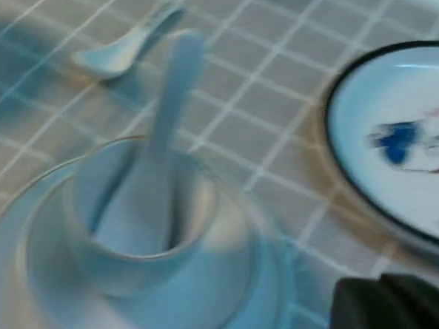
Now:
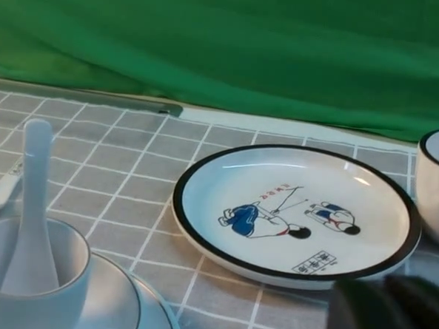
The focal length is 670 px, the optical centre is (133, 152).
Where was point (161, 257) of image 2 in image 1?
[289, 173]
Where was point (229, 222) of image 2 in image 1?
[377, 143]
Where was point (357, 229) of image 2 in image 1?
out of view
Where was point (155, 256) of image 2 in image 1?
[282, 170]
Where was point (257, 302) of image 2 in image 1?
[386, 256]
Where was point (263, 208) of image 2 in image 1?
[424, 131]
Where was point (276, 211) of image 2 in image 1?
out of view
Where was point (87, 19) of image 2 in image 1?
out of view
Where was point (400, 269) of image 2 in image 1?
out of view
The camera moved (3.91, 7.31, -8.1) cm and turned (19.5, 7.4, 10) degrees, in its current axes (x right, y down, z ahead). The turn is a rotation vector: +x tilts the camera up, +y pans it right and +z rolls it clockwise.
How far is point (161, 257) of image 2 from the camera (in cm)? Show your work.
Same point in image 1: (289, 173)
Lens distortion: small
Without the rotation = (289, 173) rotated by (-19.5, -7.4, -10) degrees = (229, 387)
Shift in y = 387 - 257 = 130 px
Pixels from centre = 387 - 152 = 235 px
Depth = (focal length * move down - pixels from centre * move ahead) / shift = (670 * 7.31 - 235 * (-8.1)) / 130 = (4897.7 - (-1903.5)) / 130 = 6801.2 / 130 = 52.3 cm
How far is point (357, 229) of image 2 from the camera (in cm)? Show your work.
Same point in image 1: out of view, so can't triangulate
Estimated depth ≈ 52.5 cm
